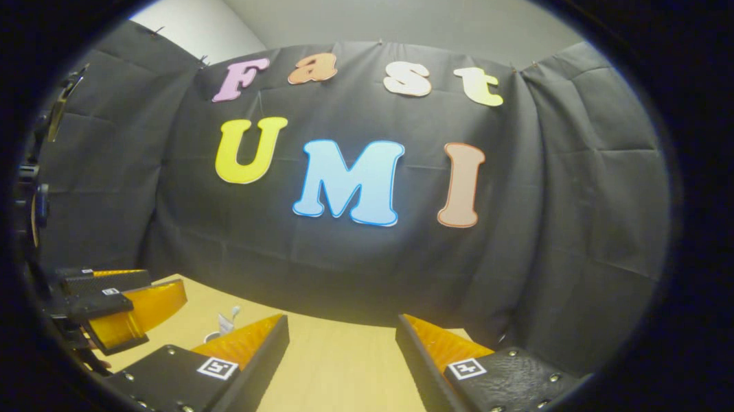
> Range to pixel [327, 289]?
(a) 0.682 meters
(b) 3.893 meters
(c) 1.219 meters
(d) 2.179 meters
a
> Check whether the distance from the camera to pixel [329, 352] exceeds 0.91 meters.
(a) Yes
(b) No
b
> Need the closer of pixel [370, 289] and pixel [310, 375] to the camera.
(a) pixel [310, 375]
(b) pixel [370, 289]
a
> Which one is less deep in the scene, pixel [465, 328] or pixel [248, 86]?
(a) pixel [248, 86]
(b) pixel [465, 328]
b
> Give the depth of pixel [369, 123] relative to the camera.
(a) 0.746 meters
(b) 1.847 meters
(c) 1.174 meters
a
